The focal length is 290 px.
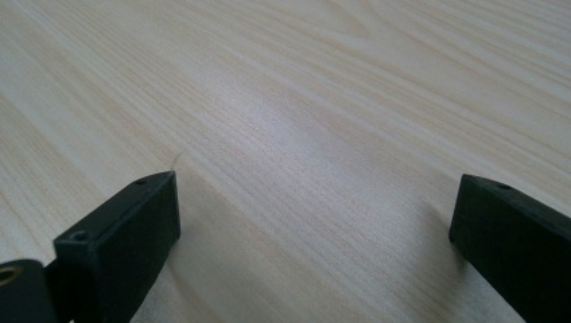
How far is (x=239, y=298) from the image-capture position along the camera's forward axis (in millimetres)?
89

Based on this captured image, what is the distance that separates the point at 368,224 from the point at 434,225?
23 millimetres

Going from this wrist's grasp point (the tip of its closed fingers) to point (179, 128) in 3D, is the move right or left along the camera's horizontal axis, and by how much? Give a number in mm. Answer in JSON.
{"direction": "left", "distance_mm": 51}

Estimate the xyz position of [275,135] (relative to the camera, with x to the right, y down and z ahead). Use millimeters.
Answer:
(-4, -10, 116)

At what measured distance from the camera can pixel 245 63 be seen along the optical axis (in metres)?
0.13

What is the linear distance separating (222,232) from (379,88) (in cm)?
8.8

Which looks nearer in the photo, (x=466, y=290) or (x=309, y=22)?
(x=466, y=290)

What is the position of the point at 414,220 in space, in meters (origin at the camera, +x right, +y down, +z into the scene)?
(0.044, 0.020, 0.100)

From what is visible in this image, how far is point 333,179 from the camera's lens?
0.11 m

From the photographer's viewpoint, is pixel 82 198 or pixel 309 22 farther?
pixel 309 22

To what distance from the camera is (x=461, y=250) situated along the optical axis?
9.0cm

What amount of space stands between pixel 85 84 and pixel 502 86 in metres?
0.18

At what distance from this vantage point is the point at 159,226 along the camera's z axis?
0.233 feet

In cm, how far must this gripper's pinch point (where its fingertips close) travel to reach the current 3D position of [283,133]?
2.0

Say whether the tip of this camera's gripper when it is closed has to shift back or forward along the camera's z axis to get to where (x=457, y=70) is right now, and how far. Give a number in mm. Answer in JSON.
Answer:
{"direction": "forward", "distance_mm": 20}

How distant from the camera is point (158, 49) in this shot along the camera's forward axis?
139 millimetres

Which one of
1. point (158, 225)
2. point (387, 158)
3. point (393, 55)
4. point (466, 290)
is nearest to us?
point (158, 225)

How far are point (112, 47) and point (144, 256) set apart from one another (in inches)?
4.66

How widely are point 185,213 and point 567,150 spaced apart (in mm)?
147

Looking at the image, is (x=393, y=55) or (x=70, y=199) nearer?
(x=70, y=199)

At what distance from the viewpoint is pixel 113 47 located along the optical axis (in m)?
0.14

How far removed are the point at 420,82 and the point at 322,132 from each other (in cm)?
5.2

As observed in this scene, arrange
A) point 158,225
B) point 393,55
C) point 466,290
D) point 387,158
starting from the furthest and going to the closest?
point 393,55, point 387,158, point 466,290, point 158,225

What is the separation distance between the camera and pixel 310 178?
0.11 m

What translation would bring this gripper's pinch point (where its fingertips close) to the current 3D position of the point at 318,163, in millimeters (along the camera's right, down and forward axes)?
(4, -6, -2)

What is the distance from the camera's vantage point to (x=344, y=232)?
9.9cm

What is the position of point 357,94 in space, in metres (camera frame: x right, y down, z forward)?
(0.031, -0.029, 0.126)
